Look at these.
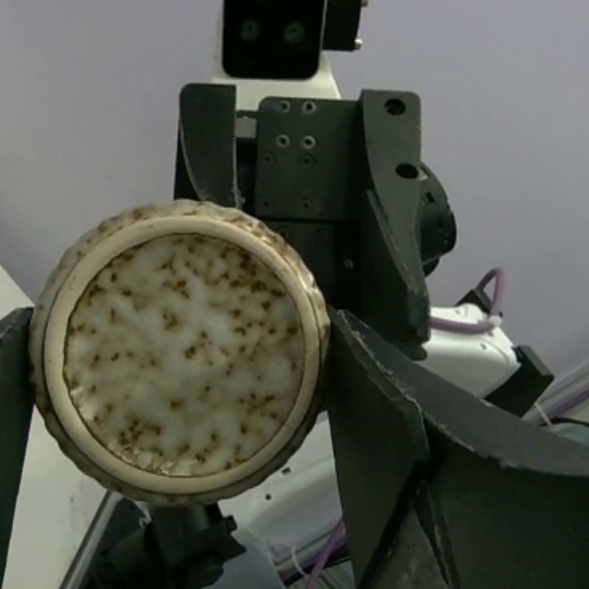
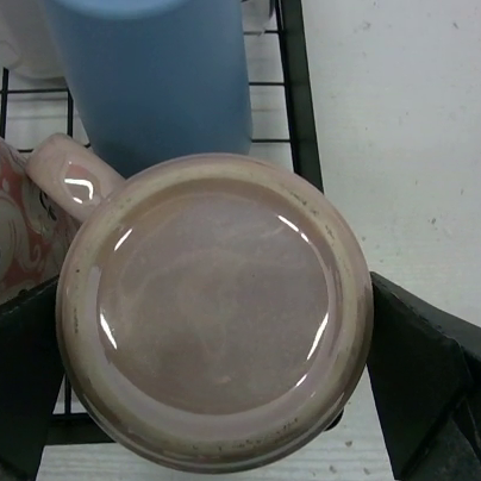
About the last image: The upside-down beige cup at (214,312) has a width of 78 mm.
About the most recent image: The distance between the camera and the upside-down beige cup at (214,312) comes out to 112 mm.
